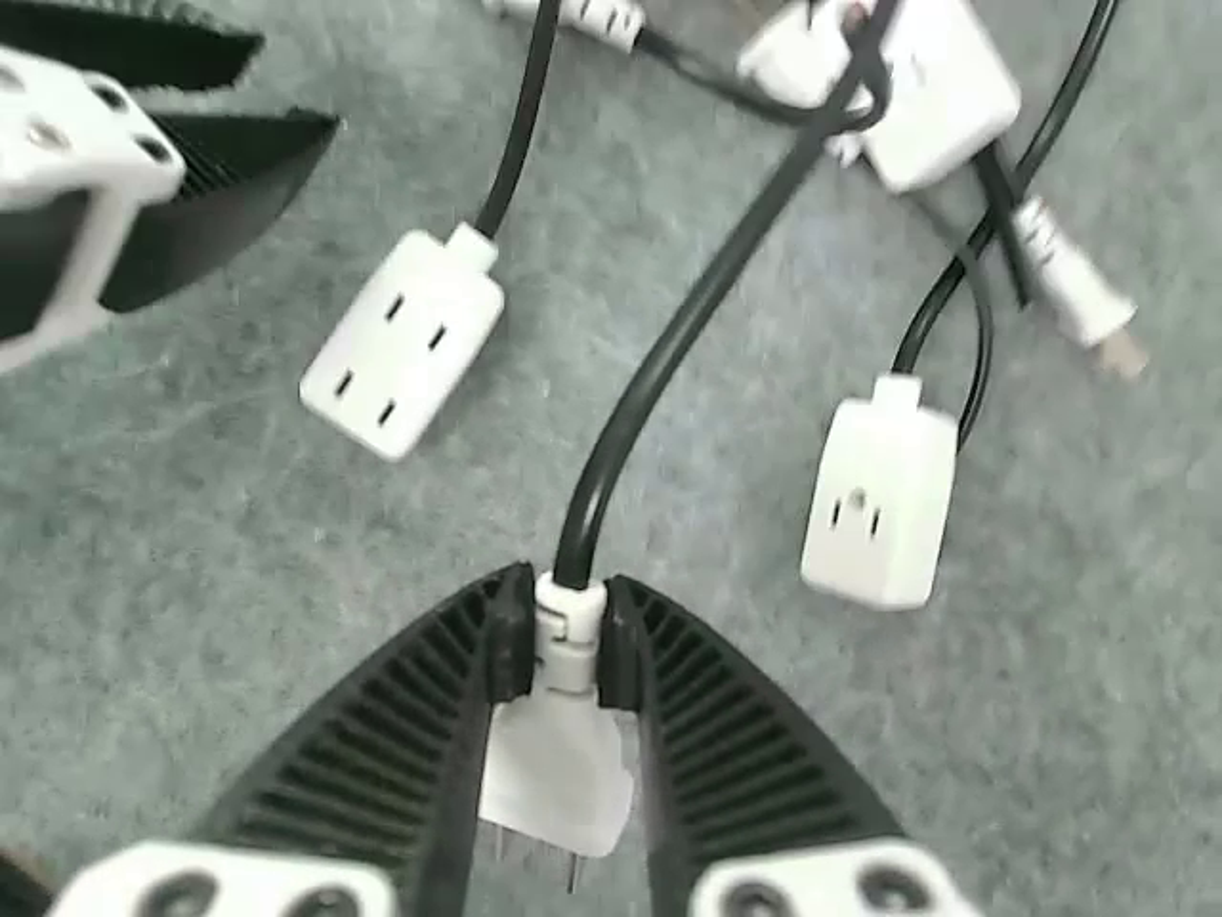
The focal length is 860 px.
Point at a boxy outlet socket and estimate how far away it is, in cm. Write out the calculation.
Pixel: (879, 495)
Opposite edges: (860, 603), (906, 374)
Size in pixels = sqrt((906 - 860)**2 + (603 - 374)**2) = 234 px
Physical size ~ 6.1 cm
Depth = focal length * physical size / size in pixels = 860 * 6.1 / 234 = 22.4 cm
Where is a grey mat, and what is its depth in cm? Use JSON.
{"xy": [193, 575], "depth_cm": 23.0}
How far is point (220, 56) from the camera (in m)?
0.180
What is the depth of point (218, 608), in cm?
23.2
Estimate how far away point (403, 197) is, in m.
0.221
